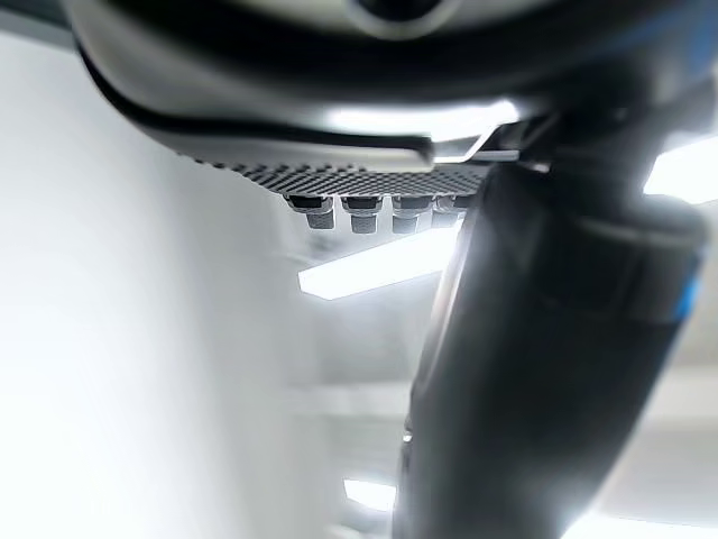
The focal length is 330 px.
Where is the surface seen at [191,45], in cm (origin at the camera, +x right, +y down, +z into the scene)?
(-2.3, -3.0, 4.2)

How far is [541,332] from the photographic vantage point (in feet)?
0.163

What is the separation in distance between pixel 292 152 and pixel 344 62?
0.064 ft

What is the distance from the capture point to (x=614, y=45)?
3.8cm

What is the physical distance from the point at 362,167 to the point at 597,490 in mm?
73

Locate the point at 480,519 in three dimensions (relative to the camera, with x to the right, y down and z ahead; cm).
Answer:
(2.2, 4.9, 7.0)

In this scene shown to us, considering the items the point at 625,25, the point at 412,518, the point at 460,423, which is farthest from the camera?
the point at 412,518

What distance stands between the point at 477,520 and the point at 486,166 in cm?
7.3

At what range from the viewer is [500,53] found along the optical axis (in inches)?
1.62

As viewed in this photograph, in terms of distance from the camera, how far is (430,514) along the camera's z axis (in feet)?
0.257

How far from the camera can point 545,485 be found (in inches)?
2.41

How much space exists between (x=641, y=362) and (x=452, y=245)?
1.37 inches

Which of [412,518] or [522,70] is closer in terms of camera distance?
[522,70]

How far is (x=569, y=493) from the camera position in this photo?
0.061 m

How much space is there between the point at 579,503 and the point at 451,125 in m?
0.070

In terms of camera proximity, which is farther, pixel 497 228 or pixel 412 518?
pixel 412 518

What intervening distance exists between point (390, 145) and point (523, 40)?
2.3cm

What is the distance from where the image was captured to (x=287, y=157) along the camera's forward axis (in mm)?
60

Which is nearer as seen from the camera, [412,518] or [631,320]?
[631,320]

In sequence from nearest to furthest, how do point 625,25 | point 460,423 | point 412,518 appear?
point 625,25
point 460,423
point 412,518

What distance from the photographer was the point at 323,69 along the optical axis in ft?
0.142

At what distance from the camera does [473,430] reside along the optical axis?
62 millimetres

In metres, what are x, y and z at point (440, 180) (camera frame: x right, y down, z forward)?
(0.015, -0.024, 0.077)
